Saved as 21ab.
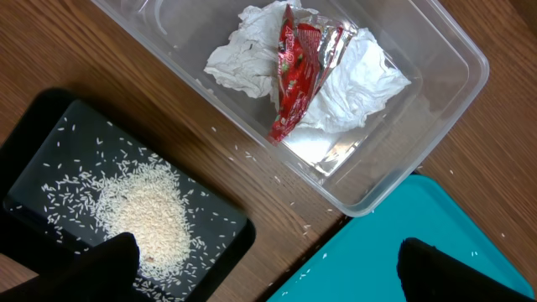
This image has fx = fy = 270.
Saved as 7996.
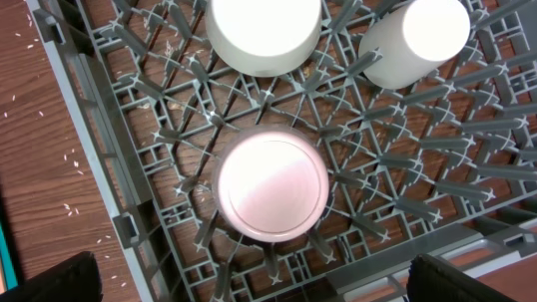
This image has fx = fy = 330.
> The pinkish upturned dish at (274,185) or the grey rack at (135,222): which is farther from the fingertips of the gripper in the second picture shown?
grey rack
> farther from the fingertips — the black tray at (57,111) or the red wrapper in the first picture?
black tray
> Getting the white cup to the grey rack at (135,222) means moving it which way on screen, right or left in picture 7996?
left
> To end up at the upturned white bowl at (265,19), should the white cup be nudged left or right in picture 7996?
left
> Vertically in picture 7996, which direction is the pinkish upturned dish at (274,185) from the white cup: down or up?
down
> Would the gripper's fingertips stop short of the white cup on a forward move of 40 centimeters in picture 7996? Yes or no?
No.
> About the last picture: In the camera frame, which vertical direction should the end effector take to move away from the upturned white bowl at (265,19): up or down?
down
